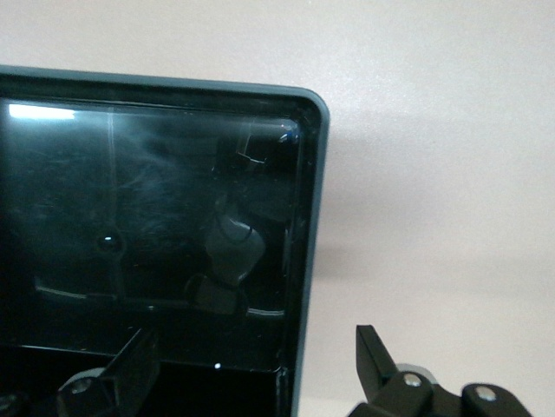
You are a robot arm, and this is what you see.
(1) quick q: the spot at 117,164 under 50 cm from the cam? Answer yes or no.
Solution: yes
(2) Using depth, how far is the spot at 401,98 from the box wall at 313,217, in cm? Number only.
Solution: 13.1
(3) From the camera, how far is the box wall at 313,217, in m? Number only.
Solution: 0.178
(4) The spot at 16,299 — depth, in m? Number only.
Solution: 0.298
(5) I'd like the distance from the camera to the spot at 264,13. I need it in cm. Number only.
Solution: 23.7
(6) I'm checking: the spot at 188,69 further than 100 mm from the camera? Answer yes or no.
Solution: yes
